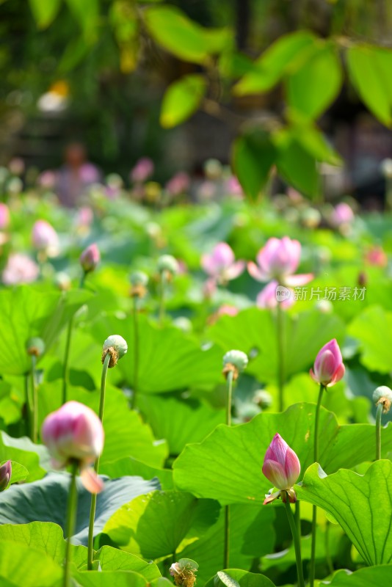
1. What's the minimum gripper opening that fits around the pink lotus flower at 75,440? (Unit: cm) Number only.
8.0
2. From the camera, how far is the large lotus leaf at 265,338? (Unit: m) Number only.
3.157
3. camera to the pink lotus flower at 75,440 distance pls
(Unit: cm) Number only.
177.1
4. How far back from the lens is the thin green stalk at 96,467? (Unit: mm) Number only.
2187
